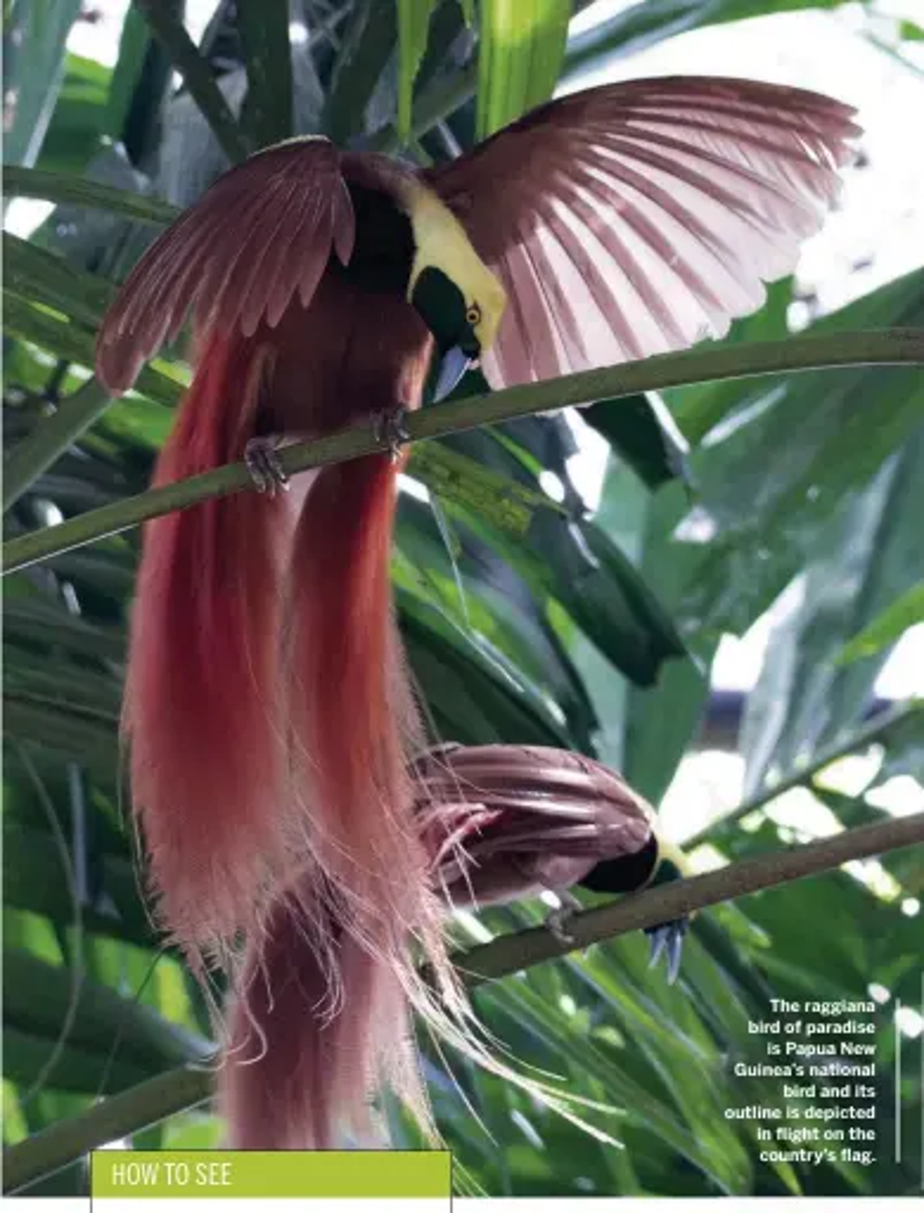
The perched bird near <316, 562> is at a depth of 100.5 cm.
Comparing point <240, 775> with point <858, 557>, the object at greater depth is point <858, 557>.
The camera is separated from point <584, 228> by 101.1 cm.
